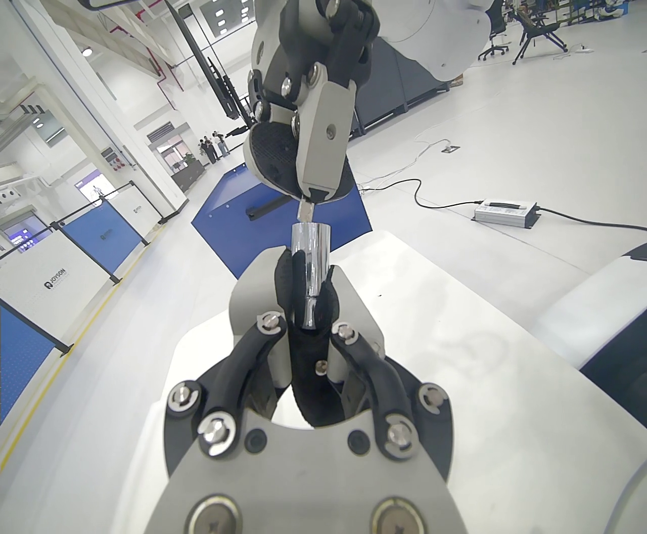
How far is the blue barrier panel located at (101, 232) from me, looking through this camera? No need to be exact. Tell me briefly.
About 393 cm.

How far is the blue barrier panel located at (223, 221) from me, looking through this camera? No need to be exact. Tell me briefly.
60 cm or so.

